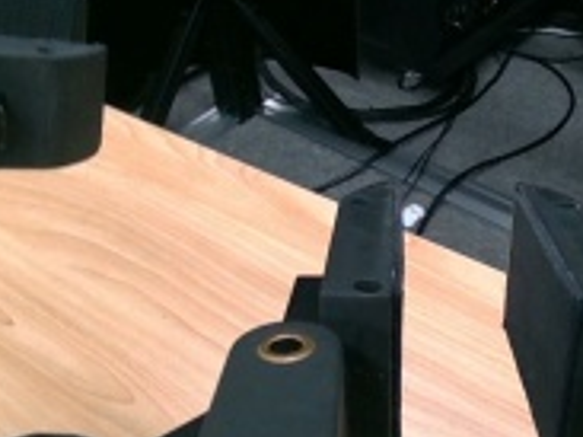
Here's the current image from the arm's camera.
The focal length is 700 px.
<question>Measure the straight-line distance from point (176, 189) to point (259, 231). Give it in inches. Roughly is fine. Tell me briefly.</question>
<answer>The real-world distance between point (176, 189) and point (259, 231) is approximately 3 in.</answer>
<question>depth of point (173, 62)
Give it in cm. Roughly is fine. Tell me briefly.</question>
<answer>Point (173, 62) sits 144 cm from the camera.</answer>
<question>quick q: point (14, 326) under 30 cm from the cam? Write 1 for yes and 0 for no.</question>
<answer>0</answer>
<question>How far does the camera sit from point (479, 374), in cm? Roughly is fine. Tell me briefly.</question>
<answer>Point (479, 374) appears at a camera distance of 34 cm.</answer>
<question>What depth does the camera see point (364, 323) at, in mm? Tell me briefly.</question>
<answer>From the viewpoint of this photo, point (364, 323) is 74 mm away.</answer>
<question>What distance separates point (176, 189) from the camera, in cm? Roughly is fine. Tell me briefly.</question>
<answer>Along the camera's viewing axis, point (176, 189) is 49 cm out.</answer>
